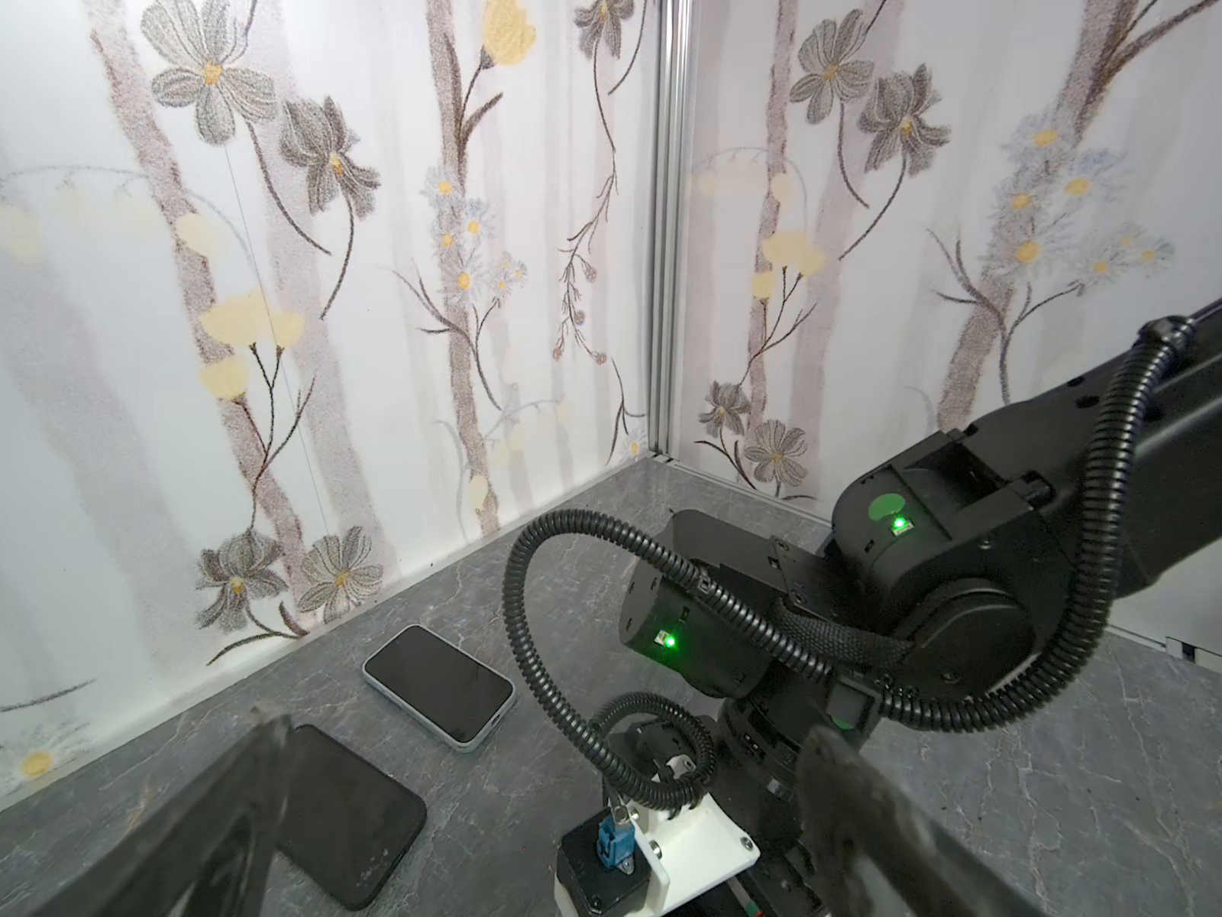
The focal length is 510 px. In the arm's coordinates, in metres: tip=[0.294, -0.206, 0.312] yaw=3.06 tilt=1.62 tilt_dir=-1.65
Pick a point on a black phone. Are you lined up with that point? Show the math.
Black phone: at (353, 819)
Going straight down, the gripper lands: below the picture
Error right in the picture ≈ -0.154 m
Error up in the picture ≈ 0.182 m
Picture right, in the arm's axes = (cos(yaw), sin(yaw)) = (cos(3.06), sin(3.06)) = (-0.997, 0.082)
Picture up, in the arm's axes = (-sin(yaw), cos(yaw)) = (-0.082, -0.997)
Move = error right × picture right + error up × picture up = -0.154 × (-0.997, 0.082) + 0.182 × (-0.082, -0.997) = (0.139, -0.194) m
Target = tip + move = (0.294, -0.206) + (0.139, -0.194) = (0.433, -0.400) m
Length of the move = √(0.139² + (-0.194)²) = 0.239 m
Lined up (within 0.02 m)? 0.239 ≥ 0.02, so no
